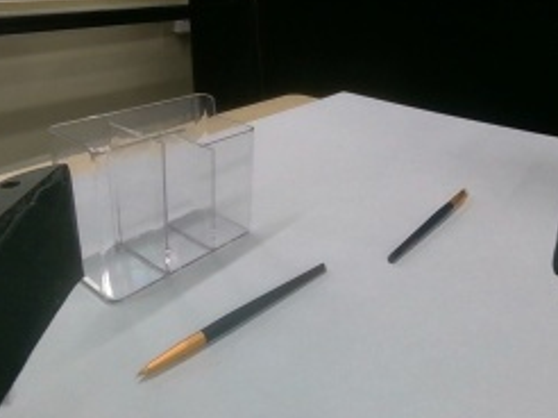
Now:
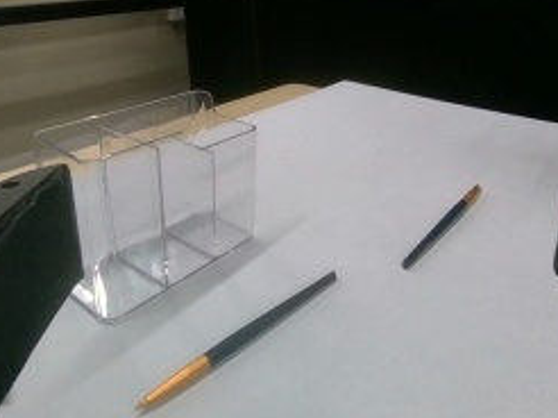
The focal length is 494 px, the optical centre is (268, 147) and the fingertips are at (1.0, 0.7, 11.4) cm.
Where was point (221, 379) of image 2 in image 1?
[216, 353]
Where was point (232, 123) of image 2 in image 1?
[233, 125]
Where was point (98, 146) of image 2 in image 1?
[108, 139]
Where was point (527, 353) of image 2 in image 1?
[504, 339]
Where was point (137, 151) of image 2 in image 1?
[143, 145]
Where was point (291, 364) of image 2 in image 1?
[280, 342]
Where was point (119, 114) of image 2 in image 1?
[125, 114]
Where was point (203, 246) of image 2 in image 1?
[202, 239]
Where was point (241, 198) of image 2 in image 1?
[239, 197]
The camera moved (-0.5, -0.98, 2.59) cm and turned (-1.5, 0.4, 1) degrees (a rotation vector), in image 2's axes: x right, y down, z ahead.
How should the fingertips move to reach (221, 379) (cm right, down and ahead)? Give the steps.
In image 1: (216, 353)
Lens distortion: small
With the camera's turn undone = (216, 353) rotated by (1.5, -0.4, -1) degrees = (217, 339)
Shift in y = 339 − 379 = -40 px
Pixels from centre = 339 − 147 = 192 px
Depth = (focal length × move down − pixels from centre × move ahead) / shift = (494 × (-0.98) − 192 × 2.59) / (-40) = (-484.12 − 497.28) / (-40) = -981.4 / (-40) = 24.5 cm
Right of the camera = (x − centre x) × depth / focal length = (221 − 268) × 24.5 / 494 = -2.3 cm
Down from the camera = (y − centre y) × depth / focal length = (379 − 147) × 24.5 / 494 = 11.5 cm
Offset = (right, down, depth) − fingertips = (-2.3, 11.5, 24.5) − (1.0, 0.7, 11.4) = (-3.3, 10.8, 13.1) cm
Would the fingertips close on that exact spot? no
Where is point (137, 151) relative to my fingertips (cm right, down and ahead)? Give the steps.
In image 1: (143, 145)
Lens distortion: small
With the camera's turn undone = (143, 145) rotated by (1.5, -0.4, -1) degrees = (139, 134)
Shift in y = 134 − 151 = -17 px
Pixels from centre = 134 − 147 = -13 px
Depth = (focal length × move down − pixels from centre × move ahead) / shift = (494 × (-0.98) − (-13) × 2.59) / (-17) = (-484.12 − (-33.67)) / (-17) = -450.45 / (-17) = 26.5 cm
Right of the camera = (x − centre x) × depth / focal length = (137 − 268) × 26.5 / 494 = -7.0 cm
Down from the camera = (y − centre y) × depth / focal length = (151 − 147) × 26.5 / 494 = 0.2 cm
Offset = (right, down, depth) − fingertips = (-7.0, 0.2, 26.5) − (1.0, 0.7, 11.4) = (-8.0, -0.5, 15.1) cm
Would the fingertips close on that exact spot? no
